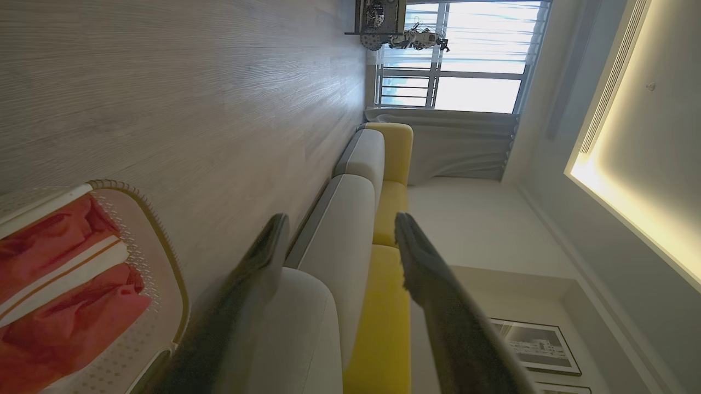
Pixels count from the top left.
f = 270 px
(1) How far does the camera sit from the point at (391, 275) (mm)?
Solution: About 1832 mm from the camera.
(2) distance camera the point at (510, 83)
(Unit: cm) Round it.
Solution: About 348 cm from the camera.
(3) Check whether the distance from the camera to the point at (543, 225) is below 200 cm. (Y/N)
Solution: N
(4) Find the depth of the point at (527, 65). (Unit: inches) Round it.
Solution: That's 131 in.
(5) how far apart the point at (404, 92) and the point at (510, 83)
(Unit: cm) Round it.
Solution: roughly 138 cm
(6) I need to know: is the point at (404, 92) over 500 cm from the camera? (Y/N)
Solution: N
